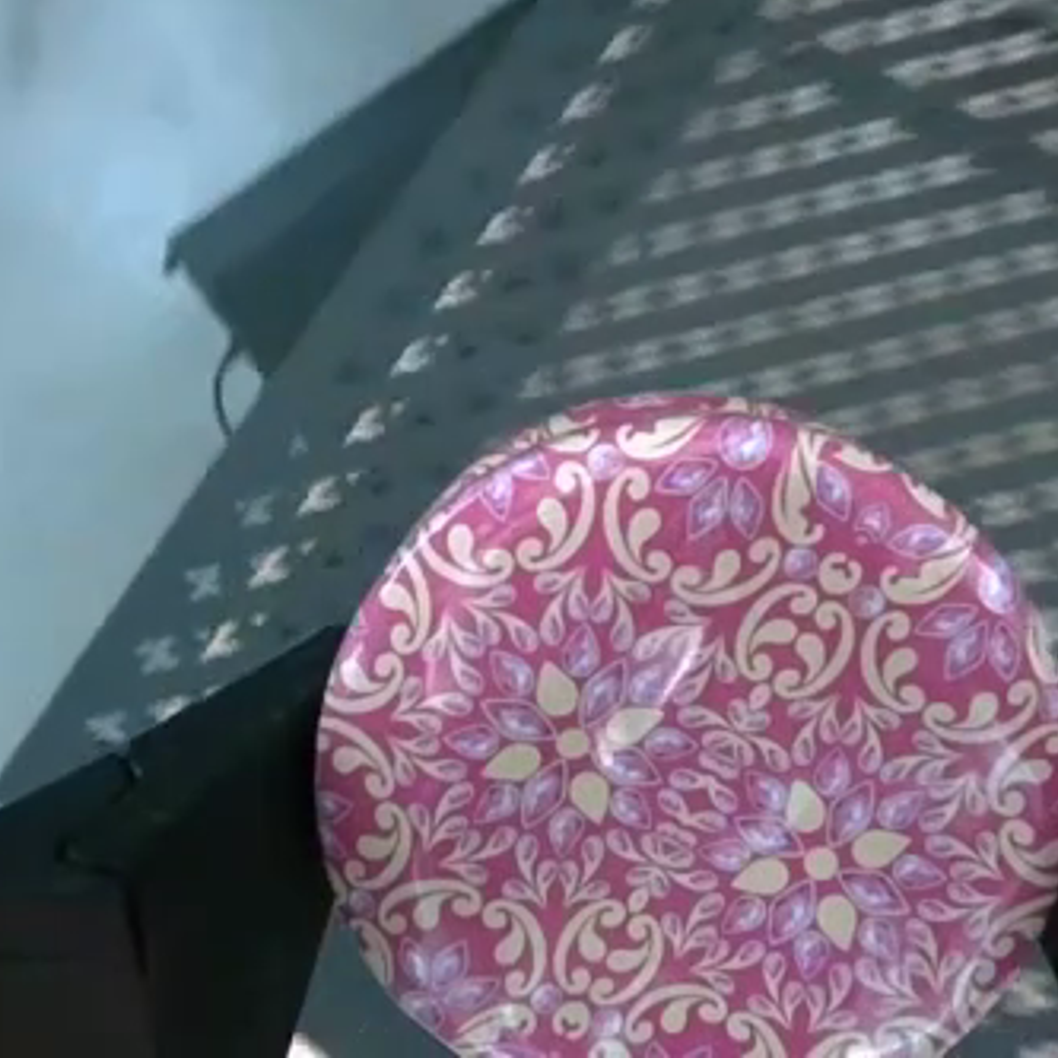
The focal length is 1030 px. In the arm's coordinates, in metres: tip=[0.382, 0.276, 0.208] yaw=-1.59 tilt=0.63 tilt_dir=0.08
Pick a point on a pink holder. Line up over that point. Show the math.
Pink holder: pixel (697, 722)
Spot straight below the gripper: (667, 676)
Gap right in the image: about 0.002 m
Gap up in the image: about -0.007 m
Image right, in the arm's axes = (cos(yaw), sin(yaw)) = (cos(-1.59), sin(-1.59)) = (-0.019, -1.000)
Image up, in the arm's axes = (-sin(yaw), cos(yaw)) = (1.000, -0.019)
Move = gap right * image right + gap up * image up = 0.002 * (-0.019, -1.000) + (-0.007) * (1.000, -0.019) = (-0.007, -0.002) m
Goal = tip + move = (0.382, 0.276) + (-0.007, -0.002) = (0.375, 0.274) m
Length of the move = sqrt((-0.007)^2 + (-0.002)^2) = 0.007 m
Already lined up (within 0.02 m)? 0.007 < 0.02, so yes
